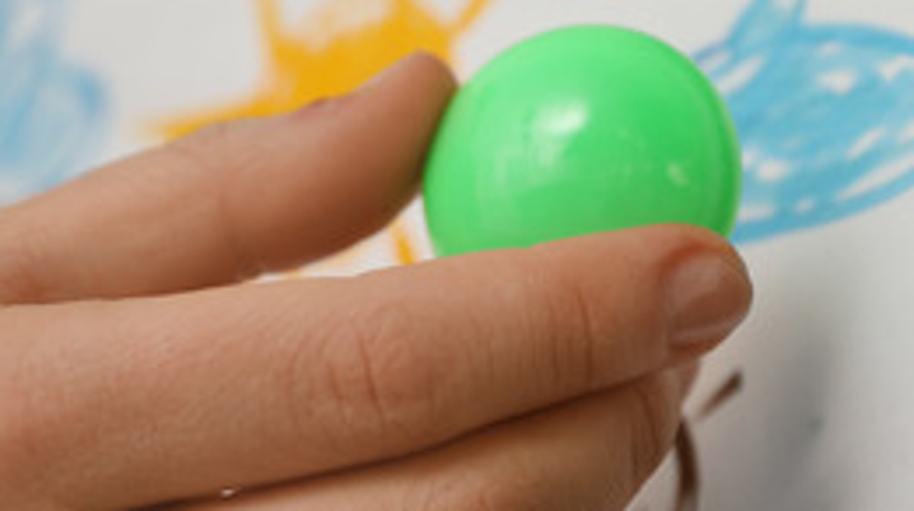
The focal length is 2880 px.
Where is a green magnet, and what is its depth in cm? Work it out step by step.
Position in the image: (579, 145)
Opposite edges: (421, 173), (730, 120)
Span in pixels = sqrt((730 - 421)**2 + (173 - 120)**2) = 314 px
Real span ~ 3.8 cm
Depth = focal length * real span / span in pixels = 2880 * 3.8 / 314 = 34.9 cm
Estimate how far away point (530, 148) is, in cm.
34.8
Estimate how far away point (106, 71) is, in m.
0.494
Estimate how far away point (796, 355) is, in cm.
38.8
